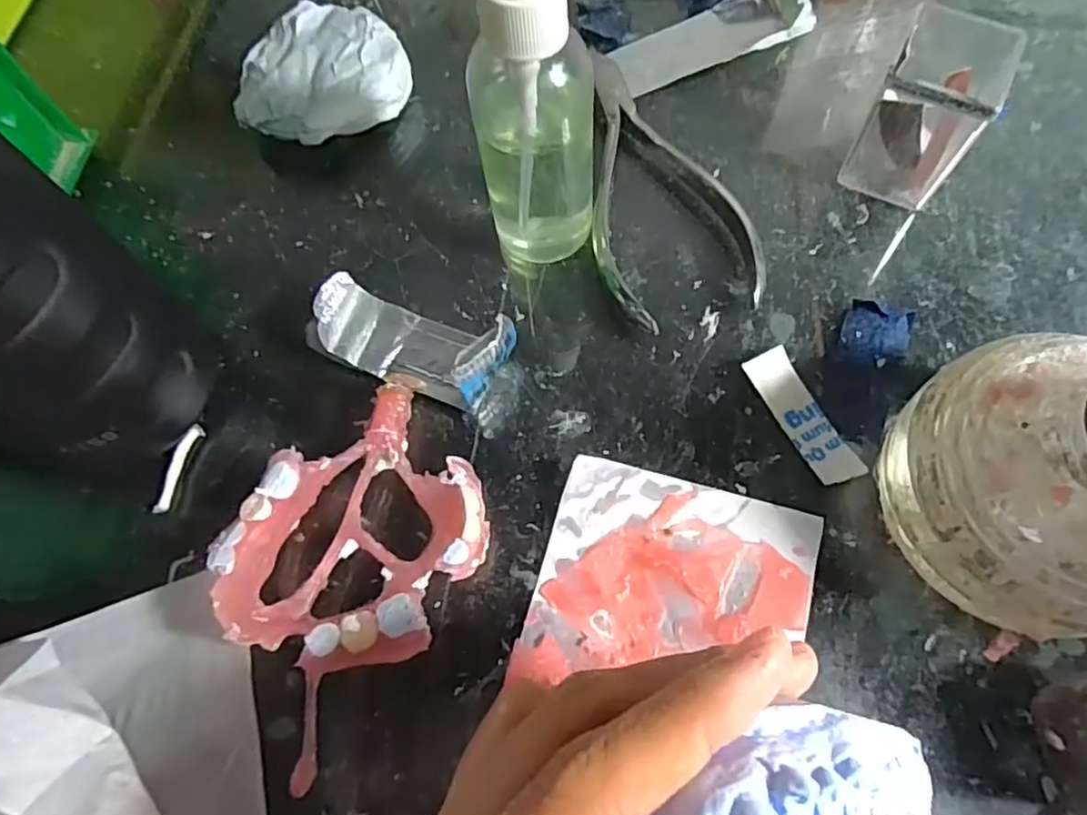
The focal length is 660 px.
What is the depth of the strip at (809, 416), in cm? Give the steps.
Edges: (760, 353), (849, 480)
Real size ≈ 4.9 cm
Size in the image = sqrt((849 - 760)^2 + (480 - 353)^2) = 155 px
Depth = focal length * real size / size in the image = 660 * 4.9 / 155 = 20.9 cm
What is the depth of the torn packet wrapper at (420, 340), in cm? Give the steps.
Edges: (315, 294), (500, 369)
Real size ≈ 6.4 cm
Size in the image = sqrt((500 - 315)^2 + (369 - 294)^2) = 200 px
Depth = focal length * real size / size in the image = 660 * 6.4 / 200 = 21.1 cm
